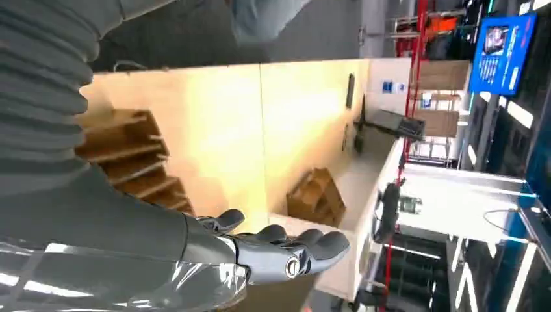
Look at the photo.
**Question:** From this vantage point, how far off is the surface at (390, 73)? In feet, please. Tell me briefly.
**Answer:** Close to 4.2 ft.

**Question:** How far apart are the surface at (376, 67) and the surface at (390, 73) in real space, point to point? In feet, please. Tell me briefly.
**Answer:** 0.2 ft or so.

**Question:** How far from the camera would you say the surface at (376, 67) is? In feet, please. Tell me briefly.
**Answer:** Estimated at 4.3 ft.

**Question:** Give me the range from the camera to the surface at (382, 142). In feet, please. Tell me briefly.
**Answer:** Estimated at 4.3 ft.

